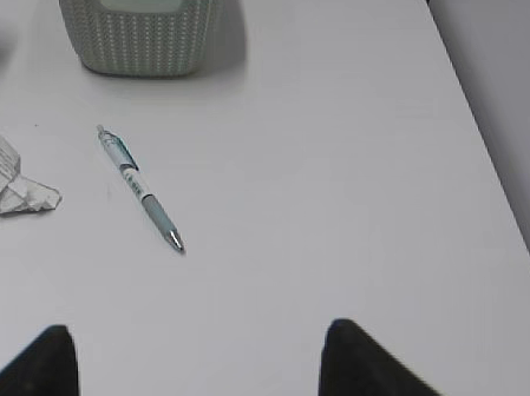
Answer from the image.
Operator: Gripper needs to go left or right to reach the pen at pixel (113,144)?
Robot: left
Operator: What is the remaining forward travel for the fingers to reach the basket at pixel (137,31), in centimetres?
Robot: 42.5 centimetres
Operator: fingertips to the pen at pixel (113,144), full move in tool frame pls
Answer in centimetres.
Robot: left 6.7 centimetres, down 4.9 centimetres, forward 37.3 centimetres
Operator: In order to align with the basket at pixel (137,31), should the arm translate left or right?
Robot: left
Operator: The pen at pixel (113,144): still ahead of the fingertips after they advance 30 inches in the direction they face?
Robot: no
